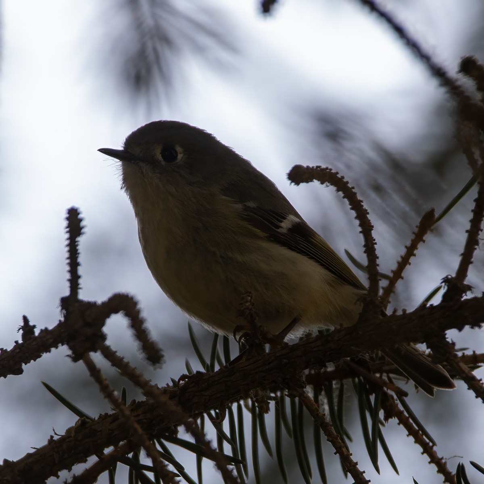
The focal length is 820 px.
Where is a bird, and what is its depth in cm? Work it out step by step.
Pixel: (238, 243)
Edge pixels: (101, 149), (432, 393)
Size in the image = sqrt((432 - 101)^2 + (393 - 149)^2) = 411 px
Real size: about 10.6 cm
Depth = focal length * real size / size in the image = 820 * 10.6 / 411 = 21.1 cm
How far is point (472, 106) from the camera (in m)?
0.118
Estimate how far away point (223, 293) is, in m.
0.197
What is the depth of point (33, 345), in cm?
13.9
